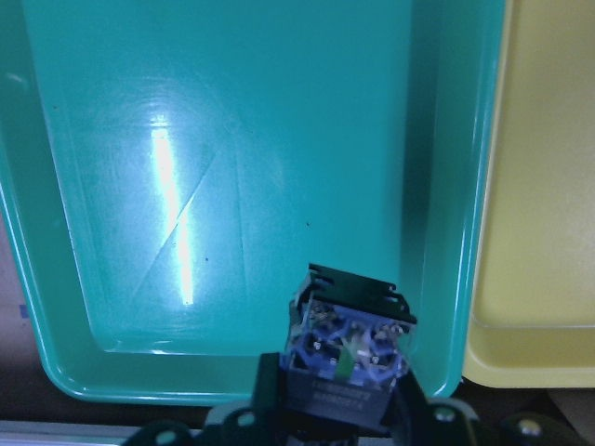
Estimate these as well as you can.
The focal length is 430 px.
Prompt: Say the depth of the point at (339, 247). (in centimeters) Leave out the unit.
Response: 25.2

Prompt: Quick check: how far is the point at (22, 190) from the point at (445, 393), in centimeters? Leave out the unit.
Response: 26.5

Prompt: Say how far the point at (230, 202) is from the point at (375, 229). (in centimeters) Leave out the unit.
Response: 8.5

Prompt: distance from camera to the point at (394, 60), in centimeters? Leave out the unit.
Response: 21.7

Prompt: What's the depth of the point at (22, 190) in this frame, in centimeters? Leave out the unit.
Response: 23.2

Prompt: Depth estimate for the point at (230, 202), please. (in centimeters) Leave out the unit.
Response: 24.6

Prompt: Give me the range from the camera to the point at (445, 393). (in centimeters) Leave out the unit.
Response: 25.2

